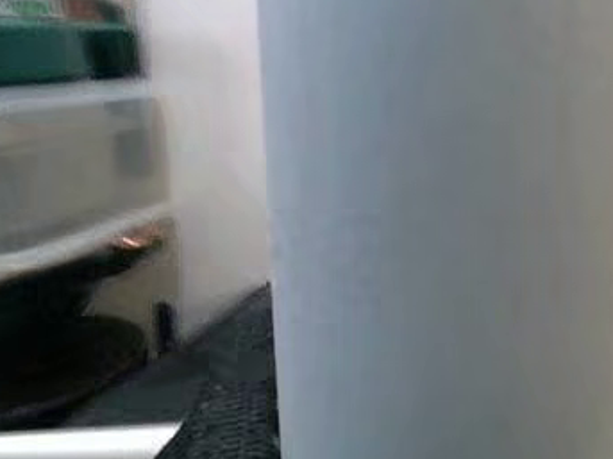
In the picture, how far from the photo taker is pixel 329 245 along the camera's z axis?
0.06 m

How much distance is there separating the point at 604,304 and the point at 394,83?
0.082 feet

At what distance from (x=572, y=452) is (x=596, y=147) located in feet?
0.08

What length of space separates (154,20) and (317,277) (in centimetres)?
79.1

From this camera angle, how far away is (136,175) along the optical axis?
812 millimetres

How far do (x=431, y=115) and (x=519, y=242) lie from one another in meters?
0.01

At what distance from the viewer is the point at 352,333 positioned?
54 millimetres

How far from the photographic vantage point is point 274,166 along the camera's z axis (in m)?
0.06

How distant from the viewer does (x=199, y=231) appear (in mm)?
834

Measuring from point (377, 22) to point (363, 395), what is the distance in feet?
0.10

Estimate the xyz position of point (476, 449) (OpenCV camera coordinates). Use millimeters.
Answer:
(12, 16, 51)

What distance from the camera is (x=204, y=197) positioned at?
32.40 inches

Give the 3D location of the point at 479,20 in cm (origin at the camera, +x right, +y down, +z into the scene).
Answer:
(1.4, -1.7, 5.9)

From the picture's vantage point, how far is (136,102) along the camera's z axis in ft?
2.62

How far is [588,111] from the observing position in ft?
0.20

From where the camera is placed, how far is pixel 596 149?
0.196ft

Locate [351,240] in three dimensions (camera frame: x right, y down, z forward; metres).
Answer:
(0.004, 0.001, 0.057)

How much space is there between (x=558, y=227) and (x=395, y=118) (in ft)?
0.05
